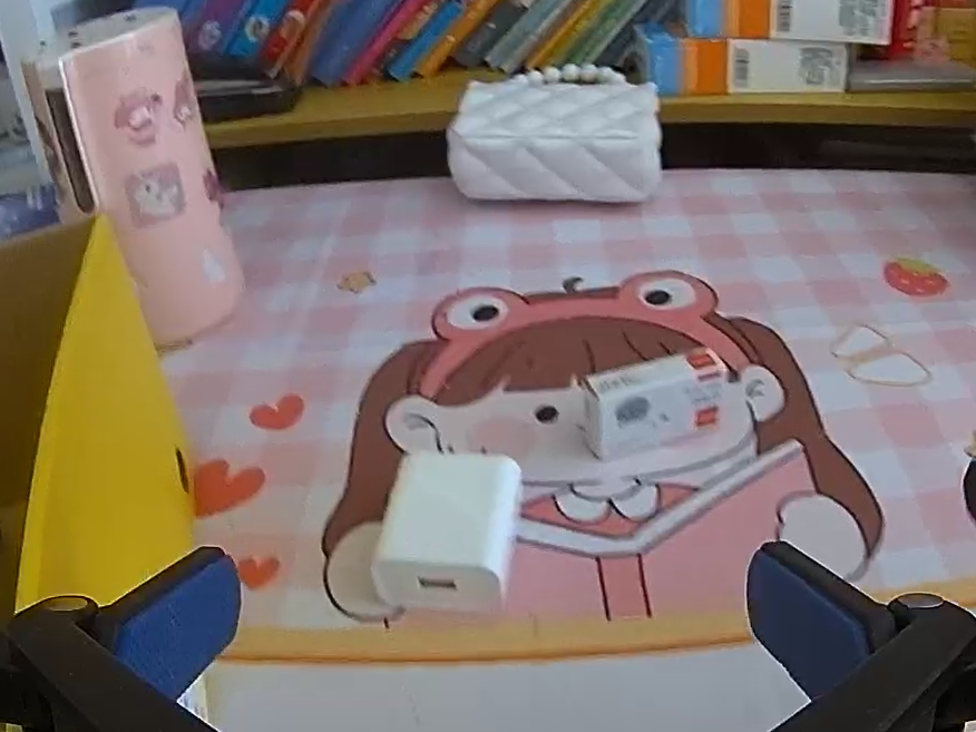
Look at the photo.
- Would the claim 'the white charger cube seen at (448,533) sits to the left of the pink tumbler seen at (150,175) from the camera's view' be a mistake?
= yes
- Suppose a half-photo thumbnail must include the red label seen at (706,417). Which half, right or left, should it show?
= right
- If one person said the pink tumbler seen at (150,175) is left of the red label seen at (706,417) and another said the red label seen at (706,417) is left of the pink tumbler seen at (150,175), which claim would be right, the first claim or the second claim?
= the first claim
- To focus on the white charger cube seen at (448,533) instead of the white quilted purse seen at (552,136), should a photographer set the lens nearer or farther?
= nearer
